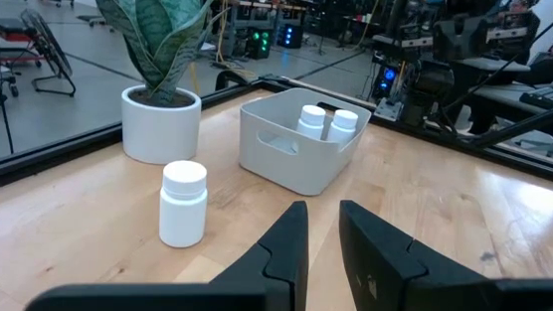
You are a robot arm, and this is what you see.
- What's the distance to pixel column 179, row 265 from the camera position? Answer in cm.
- About 27.2 cm.
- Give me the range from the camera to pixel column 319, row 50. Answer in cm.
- About 398.5 cm.
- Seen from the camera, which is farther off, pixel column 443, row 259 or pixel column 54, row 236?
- Pixel column 54, row 236.
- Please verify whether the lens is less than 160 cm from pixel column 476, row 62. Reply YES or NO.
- YES.
